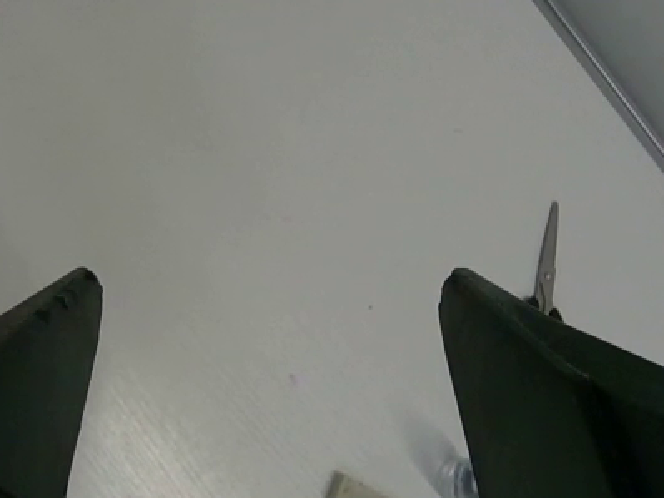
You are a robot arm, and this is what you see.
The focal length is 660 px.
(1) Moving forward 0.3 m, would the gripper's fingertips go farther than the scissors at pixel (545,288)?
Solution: yep
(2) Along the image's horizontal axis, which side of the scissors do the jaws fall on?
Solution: left
